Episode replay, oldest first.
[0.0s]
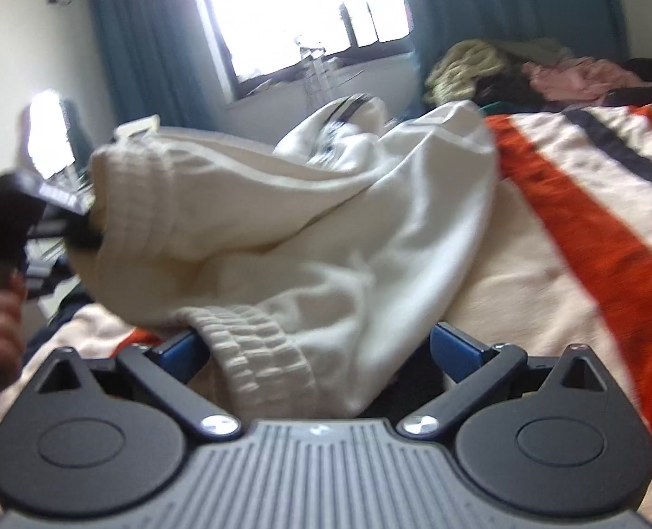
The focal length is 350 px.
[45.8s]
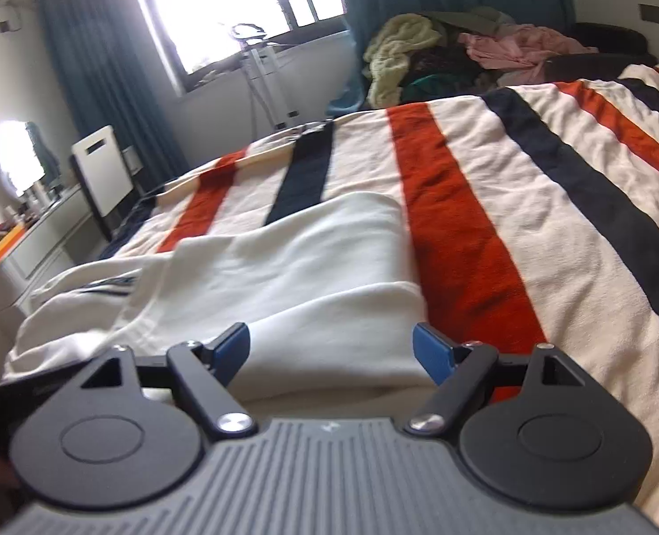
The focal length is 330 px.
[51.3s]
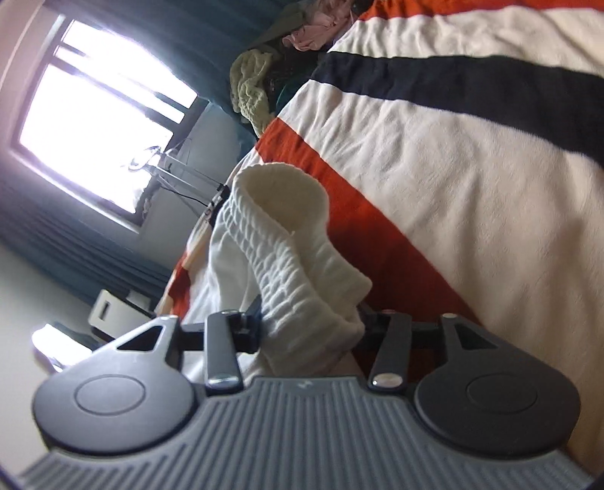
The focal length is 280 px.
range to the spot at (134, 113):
1.52 meters
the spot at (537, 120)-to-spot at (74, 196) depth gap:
1.37 meters
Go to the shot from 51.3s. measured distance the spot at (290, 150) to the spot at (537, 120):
0.40 meters
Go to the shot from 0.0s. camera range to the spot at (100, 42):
1.53 meters
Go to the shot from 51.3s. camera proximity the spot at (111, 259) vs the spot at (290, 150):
the spot at (290, 150)
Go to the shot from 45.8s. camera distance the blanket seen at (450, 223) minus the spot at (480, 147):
-0.12 meters
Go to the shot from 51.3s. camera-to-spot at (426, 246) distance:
0.17 meters
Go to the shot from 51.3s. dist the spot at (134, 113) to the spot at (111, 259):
1.03 meters
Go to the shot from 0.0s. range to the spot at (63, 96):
1.38 meters
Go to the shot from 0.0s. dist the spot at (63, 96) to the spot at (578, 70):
2.61 meters
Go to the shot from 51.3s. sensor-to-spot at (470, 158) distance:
0.17 meters
